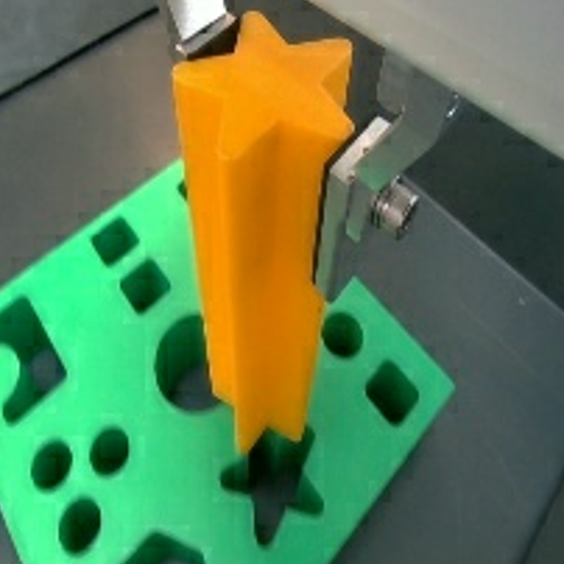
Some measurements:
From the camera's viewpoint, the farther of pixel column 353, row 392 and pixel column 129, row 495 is pixel column 353, row 392.
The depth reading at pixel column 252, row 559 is 21 cm.
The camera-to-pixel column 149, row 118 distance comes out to 44 cm.
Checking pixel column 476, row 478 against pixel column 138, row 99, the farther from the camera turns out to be pixel column 138, row 99.
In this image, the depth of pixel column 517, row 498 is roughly 29 cm.
